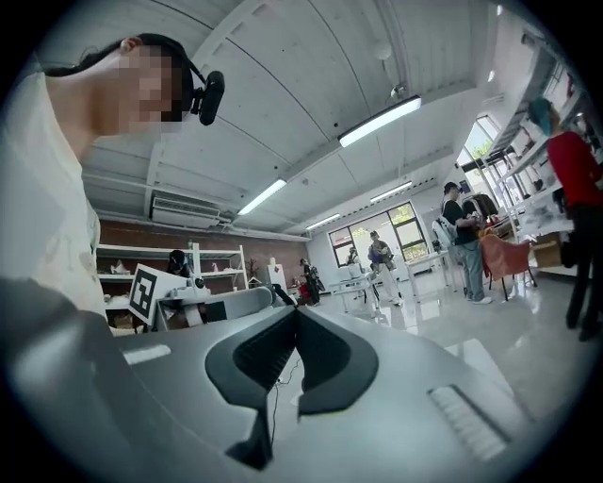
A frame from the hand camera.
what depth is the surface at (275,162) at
Measured from the camera, the surface at (275,162) is 2.17 metres away.

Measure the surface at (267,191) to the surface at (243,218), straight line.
The surface at (267,191) and the surface at (243,218) sit about 1.85 metres from each other.

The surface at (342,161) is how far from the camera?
The camera sees the surface at (342,161) at a depth of 2.48 metres.

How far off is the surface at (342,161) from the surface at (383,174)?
The actual distance between the surface at (383,174) and the surface at (342,161) is close to 1.47 metres.

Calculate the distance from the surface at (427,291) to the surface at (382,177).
The surface at (427,291) and the surface at (382,177) are 2.91 metres apart.

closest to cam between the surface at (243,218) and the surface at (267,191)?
Of the surface at (243,218) and the surface at (267,191), the one in front from the camera's view is the surface at (267,191).

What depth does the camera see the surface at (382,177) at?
The surface at (382,177) is at a depth of 3.21 metres.

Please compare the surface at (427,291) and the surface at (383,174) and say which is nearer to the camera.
Weighing the surface at (427,291) against the surface at (383,174) for camera distance, the nearer is the surface at (427,291).

